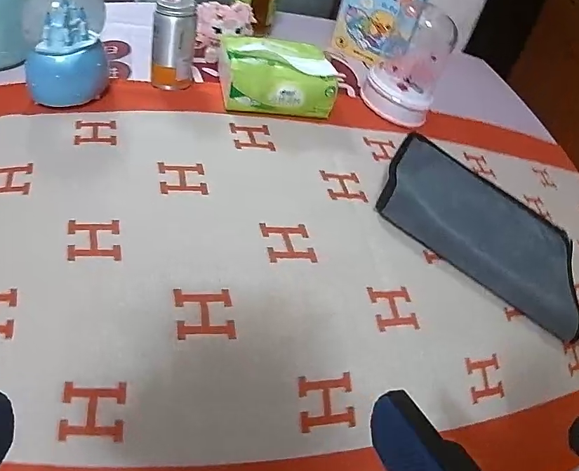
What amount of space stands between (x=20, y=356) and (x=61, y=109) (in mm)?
308

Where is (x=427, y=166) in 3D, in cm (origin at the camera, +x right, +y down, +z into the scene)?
(17.8, -8.7, 52.9)

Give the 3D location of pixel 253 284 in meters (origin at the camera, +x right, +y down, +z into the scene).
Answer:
(-0.030, 0.041, 0.365)

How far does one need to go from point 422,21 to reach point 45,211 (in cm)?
50.1

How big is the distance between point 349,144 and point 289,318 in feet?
0.866

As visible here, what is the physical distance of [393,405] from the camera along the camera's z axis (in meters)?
0.106

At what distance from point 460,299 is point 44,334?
1.288 ft

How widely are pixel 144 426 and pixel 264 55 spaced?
1.357ft

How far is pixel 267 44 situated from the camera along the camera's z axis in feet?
1.656

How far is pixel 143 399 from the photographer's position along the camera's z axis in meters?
0.277

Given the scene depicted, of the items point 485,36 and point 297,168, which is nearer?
point 297,168

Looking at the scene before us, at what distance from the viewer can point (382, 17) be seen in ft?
2.103

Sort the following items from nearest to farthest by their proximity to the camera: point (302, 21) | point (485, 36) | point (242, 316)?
1. point (242, 316)
2. point (302, 21)
3. point (485, 36)

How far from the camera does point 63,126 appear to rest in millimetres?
424

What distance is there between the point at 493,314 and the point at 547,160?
46.0 cm

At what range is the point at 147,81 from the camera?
51.0cm

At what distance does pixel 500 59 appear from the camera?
2408 millimetres

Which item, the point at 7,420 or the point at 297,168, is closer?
the point at 7,420

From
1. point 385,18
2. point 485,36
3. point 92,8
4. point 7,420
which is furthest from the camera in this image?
point 485,36

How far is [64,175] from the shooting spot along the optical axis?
1.251 feet

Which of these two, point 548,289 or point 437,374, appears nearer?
point 437,374

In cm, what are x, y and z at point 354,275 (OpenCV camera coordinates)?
(6.1, 3.6, 40.2)

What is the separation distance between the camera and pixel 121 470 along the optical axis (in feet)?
0.791
